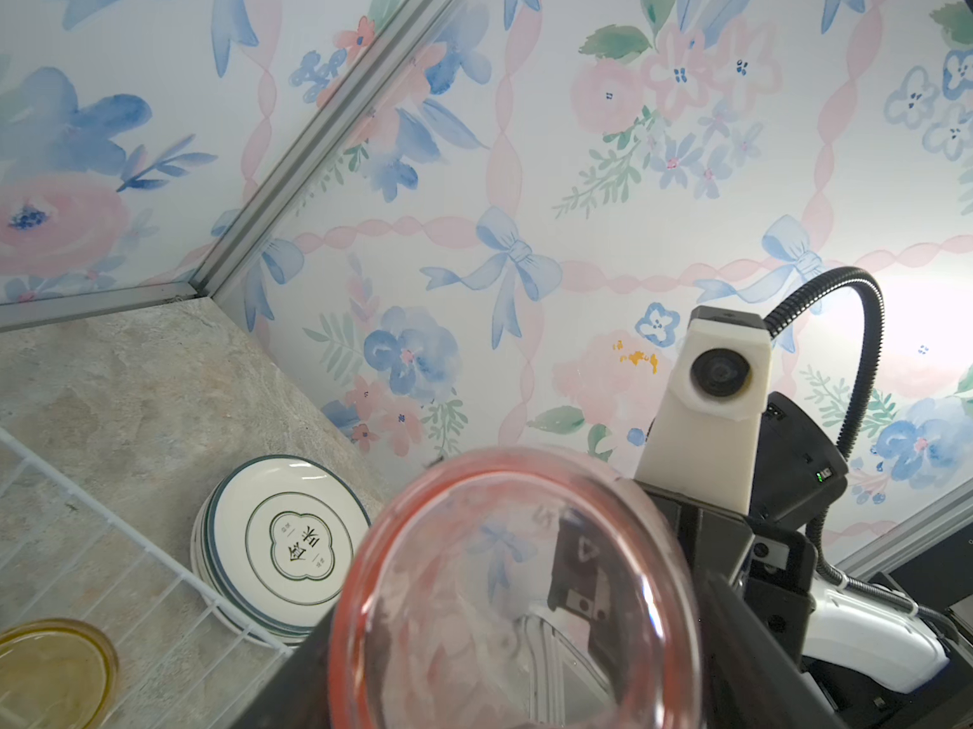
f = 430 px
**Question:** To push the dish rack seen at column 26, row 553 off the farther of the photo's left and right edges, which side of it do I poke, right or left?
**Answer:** left

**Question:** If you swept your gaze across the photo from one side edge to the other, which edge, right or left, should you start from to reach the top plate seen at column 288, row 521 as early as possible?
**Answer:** left

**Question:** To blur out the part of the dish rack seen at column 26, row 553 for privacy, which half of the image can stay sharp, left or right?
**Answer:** right

